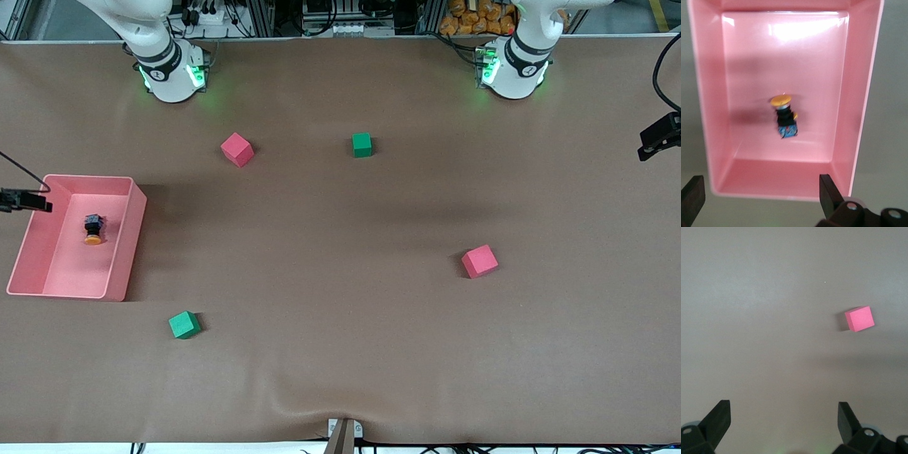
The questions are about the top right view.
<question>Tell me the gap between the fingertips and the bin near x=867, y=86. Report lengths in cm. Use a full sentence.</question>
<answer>Right now, the bin near x=867, y=86 is 19.5 cm from the gripper tips.</answer>
